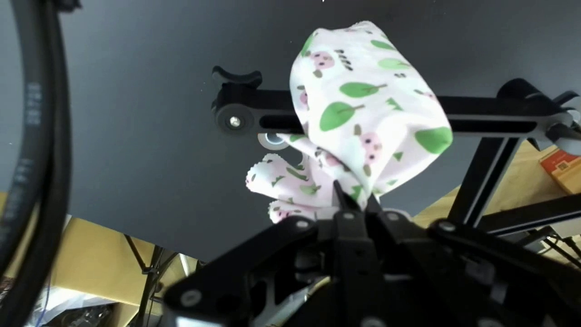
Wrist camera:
the depth at the point at 226,149 (cm)? 50.5 cm
How do the point at 213,63 and the point at 440,85 compare, which is closer to the camera? the point at 213,63
How far off is the point at 415,182 from whoever took this picture (cm)? 60.4 cm
Is the point at 184,215 farther from the camera than the point at 73,67, or is it the other way around? the point at 184,215
